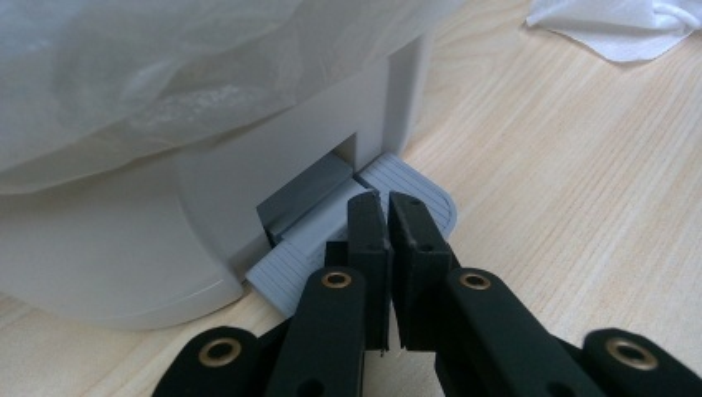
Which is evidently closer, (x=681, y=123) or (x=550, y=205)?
(x=550, y=205)

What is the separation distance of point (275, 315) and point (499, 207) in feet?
0.298

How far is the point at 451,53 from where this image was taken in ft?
0.657

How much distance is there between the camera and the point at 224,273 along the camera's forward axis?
3.85 inches

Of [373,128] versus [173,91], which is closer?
[173,91]

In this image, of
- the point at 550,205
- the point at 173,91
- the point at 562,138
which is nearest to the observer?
the point at 173,91

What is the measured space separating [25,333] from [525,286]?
0.163 m

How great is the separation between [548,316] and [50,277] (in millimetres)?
132

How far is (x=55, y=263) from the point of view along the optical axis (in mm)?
71

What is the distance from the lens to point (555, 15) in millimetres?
210

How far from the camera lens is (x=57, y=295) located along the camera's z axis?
83 millimetres

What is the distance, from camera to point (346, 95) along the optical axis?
0.097 m

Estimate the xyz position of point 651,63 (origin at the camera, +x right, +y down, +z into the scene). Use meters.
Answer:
(0.158, -0.071, 0.188)

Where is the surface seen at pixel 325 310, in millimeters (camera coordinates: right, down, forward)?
(-4, 19, 60)

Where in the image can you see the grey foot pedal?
(418,191)

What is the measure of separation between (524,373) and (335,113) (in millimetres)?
75

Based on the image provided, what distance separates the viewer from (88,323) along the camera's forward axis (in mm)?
104

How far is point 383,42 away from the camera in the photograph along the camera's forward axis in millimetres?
63
